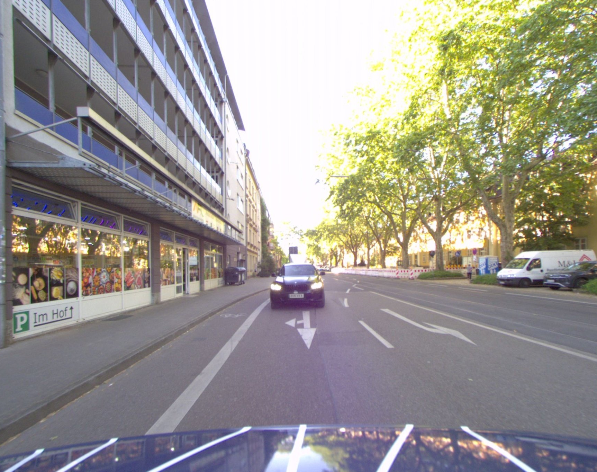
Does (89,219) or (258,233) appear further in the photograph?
(258,233)

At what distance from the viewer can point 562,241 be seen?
94.9 ft

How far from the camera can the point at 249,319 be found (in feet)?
33.2

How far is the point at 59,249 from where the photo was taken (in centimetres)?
2292

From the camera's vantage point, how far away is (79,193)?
7.24 metres

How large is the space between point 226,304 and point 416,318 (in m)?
7.57

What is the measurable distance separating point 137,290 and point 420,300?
11263mm

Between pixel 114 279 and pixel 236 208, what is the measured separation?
69.0ft

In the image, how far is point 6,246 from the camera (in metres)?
5.66

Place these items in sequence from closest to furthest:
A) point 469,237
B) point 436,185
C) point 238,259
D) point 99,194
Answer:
point 99,194, point 436,185, point 238,259, point 469,237

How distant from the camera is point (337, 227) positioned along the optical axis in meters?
67.8

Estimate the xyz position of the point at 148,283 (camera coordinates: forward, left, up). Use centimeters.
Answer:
(1133, 539, -175)

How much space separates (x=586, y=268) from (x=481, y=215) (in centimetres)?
2931

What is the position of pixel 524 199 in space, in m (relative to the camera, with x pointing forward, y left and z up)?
(32.17, -23.09, 3.57)

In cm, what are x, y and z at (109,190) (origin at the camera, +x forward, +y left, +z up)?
(687, 398, 92)

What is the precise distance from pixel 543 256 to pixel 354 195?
67.1 feet

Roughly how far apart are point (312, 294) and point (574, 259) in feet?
61.7

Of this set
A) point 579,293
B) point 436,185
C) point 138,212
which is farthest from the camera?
point 436,185

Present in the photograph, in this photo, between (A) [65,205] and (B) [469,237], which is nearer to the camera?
(A) [65,205]

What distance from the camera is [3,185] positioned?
5717mm

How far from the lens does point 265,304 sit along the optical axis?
45.9 ft

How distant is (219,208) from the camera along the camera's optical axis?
25.8m

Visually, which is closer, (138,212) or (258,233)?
(138,212)
